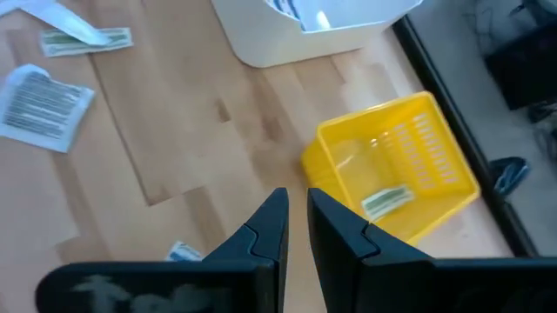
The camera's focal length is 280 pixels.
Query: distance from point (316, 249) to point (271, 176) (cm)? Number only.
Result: 15.8
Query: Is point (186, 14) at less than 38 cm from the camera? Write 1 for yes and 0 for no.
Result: 1
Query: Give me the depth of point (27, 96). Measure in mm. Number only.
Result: 190
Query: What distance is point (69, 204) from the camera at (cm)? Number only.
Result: 18.5
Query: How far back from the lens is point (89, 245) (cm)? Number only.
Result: 18.3
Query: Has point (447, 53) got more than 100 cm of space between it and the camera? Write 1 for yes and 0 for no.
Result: 1
